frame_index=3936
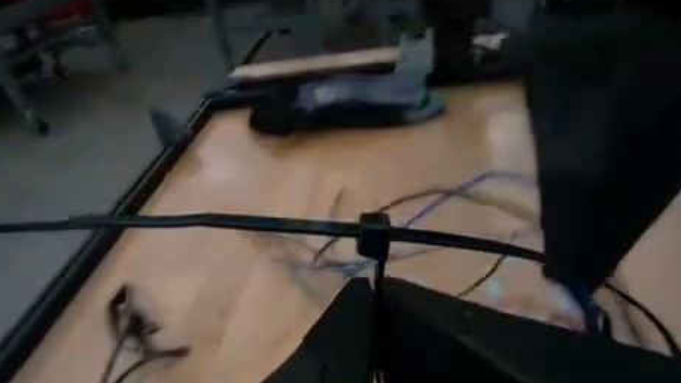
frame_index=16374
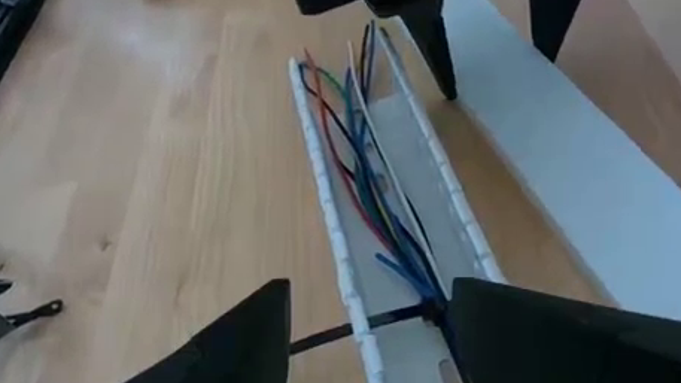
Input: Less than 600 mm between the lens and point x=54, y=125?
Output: yes
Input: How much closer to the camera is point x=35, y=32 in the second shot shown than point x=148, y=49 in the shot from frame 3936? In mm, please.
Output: 3677 mm
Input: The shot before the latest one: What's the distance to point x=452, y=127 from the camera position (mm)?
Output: 582 mm
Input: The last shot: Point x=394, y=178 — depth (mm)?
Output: 244 mm
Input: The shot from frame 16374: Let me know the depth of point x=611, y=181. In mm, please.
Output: 211 mm
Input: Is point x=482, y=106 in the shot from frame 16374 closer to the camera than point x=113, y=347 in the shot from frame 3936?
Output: yes
